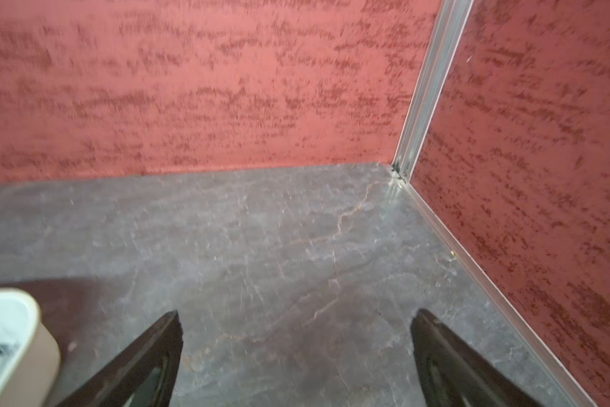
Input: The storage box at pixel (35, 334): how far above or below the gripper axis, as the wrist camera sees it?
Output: down: 9.4 cm
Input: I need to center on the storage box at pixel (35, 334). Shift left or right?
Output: left
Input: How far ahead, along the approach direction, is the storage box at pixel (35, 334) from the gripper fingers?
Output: about 5.9 cm
